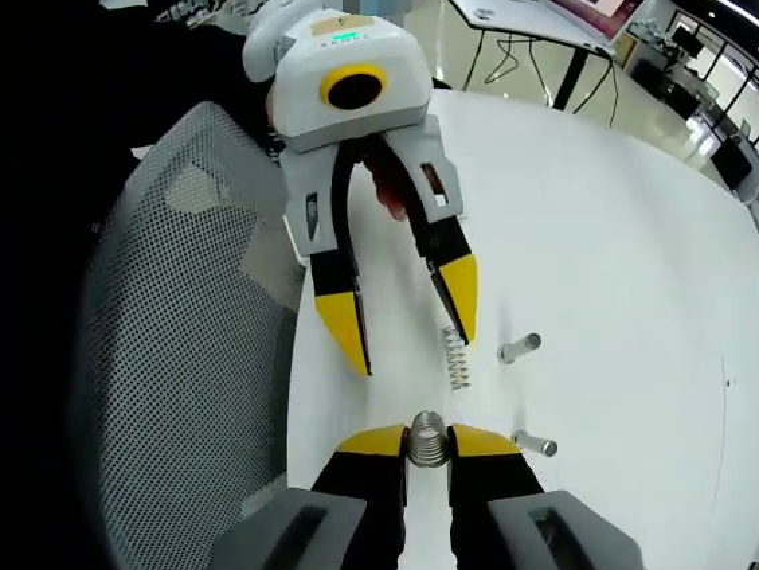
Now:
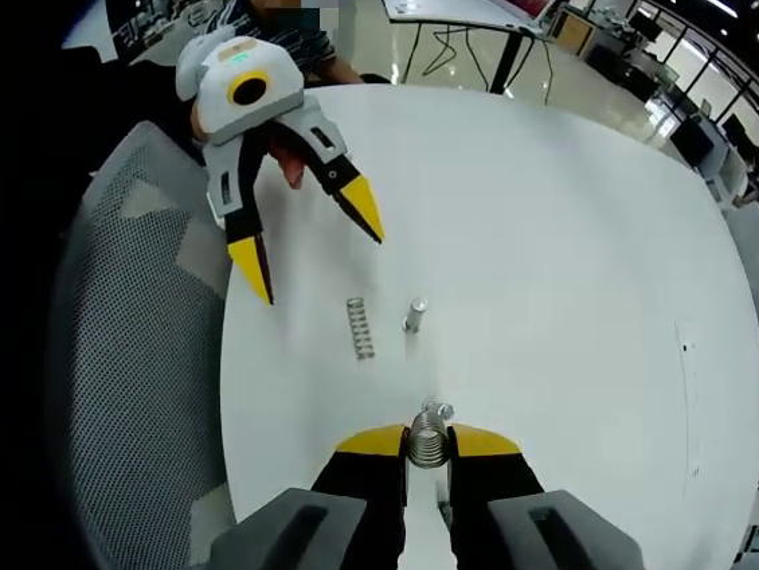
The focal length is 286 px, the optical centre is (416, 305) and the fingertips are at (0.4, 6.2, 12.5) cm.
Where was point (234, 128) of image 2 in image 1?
[326, 135]
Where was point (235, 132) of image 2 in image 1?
[327, 140]
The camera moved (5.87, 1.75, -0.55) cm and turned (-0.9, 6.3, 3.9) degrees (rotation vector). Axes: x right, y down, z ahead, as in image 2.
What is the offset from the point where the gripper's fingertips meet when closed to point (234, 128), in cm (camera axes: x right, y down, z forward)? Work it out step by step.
Match in image 1: (326, 135)
Lens distortion: too large to triangulate
Depth by eye ≈ 13.6 cm
Right of the camera ≈ -12.4 cm
Down from the camera ≈ -12.0 cm
Offset = (right, down, depth) − fingertips = (-12.4, -12.0, 13.6) − (0.4, 6.2, 12.5) = (-12.8, -18.2, 1.1) cm
Between the fingers? no
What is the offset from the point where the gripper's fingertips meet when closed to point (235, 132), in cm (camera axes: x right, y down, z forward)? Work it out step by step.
Match in image 1: (327, 140)
Lens distortion: too large to triangulate
Depth by eye ≈ 14.1 cm
Right of the camera ≈ -12.6 cm
Down from the camera ≈ -12.0 cm
Offset = (right, down, depth) − fingertips = (-12.6, -12.0, 14.1) − (0.4, 6.2, 12.5) = (-13.0, -18.2, 1.6) cm
Between the fingers? no
